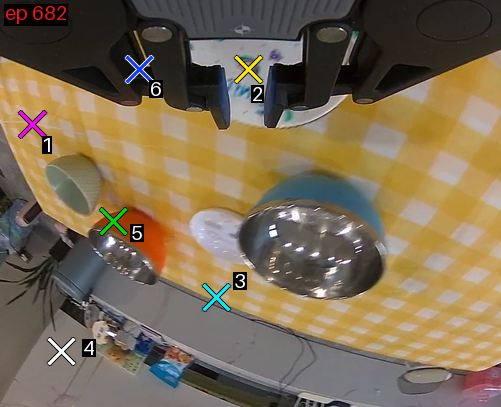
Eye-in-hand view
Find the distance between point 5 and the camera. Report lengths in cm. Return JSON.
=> {"result_cm": 37.2}
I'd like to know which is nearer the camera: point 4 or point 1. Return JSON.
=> {"result": "point 1"}
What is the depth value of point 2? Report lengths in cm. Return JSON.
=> {"result_cm": 19.7}
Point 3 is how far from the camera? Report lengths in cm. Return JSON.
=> {"result_cm": 53.9}
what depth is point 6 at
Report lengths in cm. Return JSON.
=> {"result_cm": 8.3}
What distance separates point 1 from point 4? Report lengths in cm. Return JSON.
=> {"result_cm": 179.8}
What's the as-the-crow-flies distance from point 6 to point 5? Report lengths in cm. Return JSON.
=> {"result_cm": 33.2}
